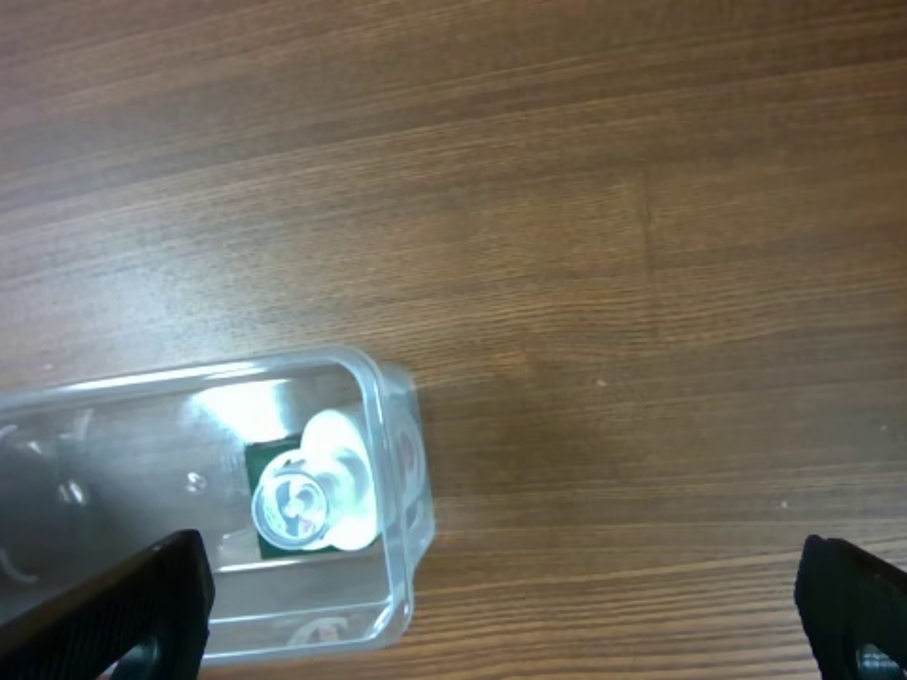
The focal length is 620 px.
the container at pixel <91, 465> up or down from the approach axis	down
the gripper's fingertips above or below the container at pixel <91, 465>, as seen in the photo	below
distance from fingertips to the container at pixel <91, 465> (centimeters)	39.5
